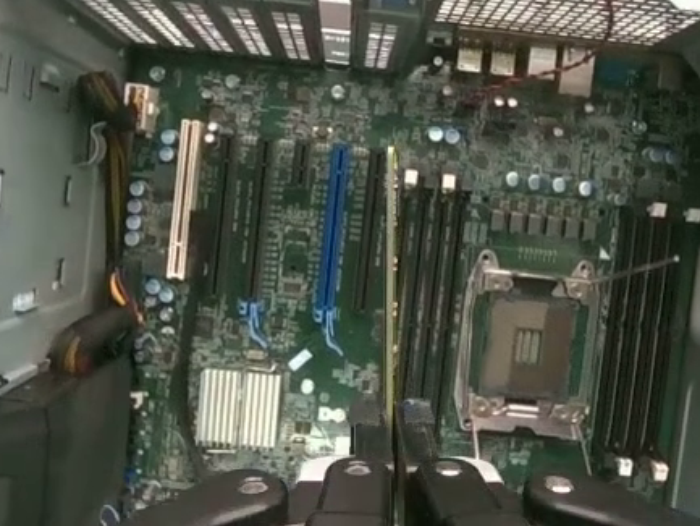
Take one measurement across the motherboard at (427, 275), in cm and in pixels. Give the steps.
True size ≈ 31.0 cm
Opposite edges: (143, 279), (691, 273)
Size in pixels = √((691 − 143)² + (279 − 273)²) = 548 px
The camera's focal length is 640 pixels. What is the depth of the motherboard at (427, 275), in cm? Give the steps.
Distance = focal length × true size / size in pixels = 640 × 31.0 / 548 = 36.2 cm
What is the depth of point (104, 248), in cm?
34.5
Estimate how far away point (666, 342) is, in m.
0.36
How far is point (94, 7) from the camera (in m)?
0.28
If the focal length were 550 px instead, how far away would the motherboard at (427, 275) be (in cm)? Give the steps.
Distance = focal length × true size / size in pixels = 550 × 31.0 / 548 = 31.1 cm
